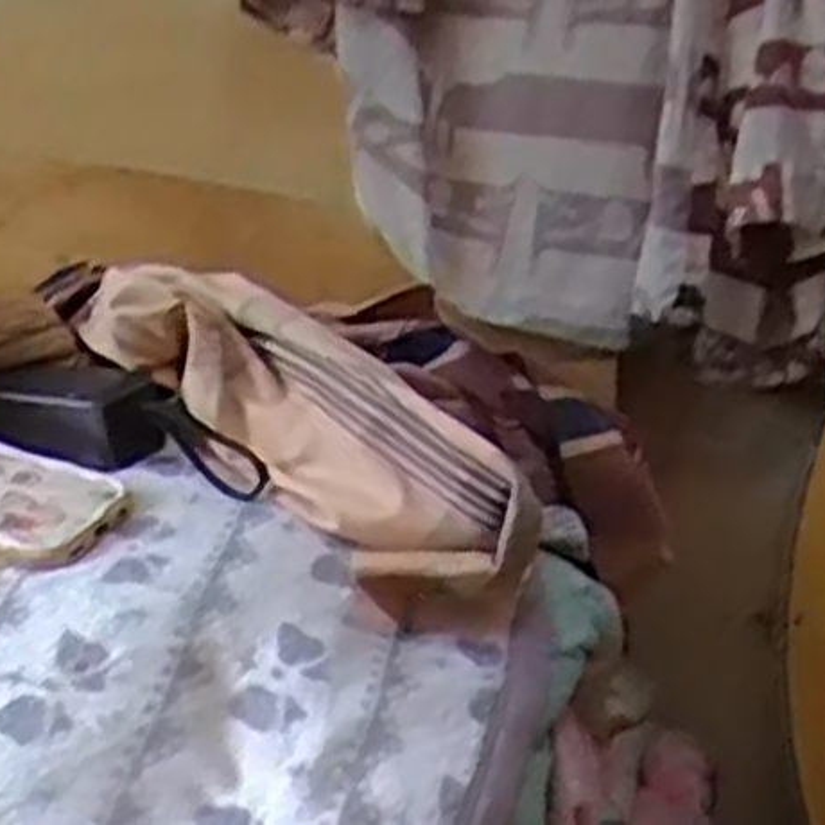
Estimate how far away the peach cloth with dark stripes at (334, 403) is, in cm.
81.1
